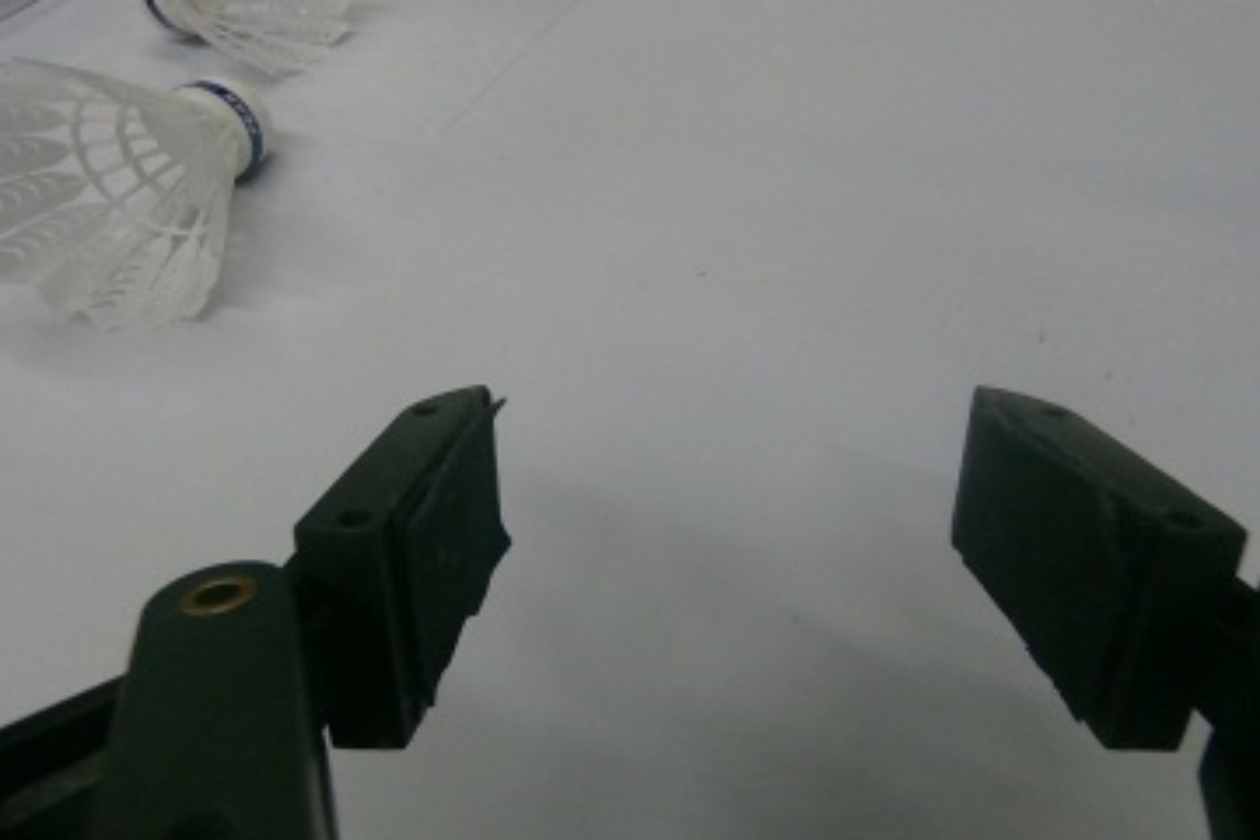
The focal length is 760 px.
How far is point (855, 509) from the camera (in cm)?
13.6
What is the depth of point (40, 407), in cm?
17.2
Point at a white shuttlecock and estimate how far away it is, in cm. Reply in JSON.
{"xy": [89, 166], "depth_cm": 19.0}
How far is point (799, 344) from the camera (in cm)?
16.1
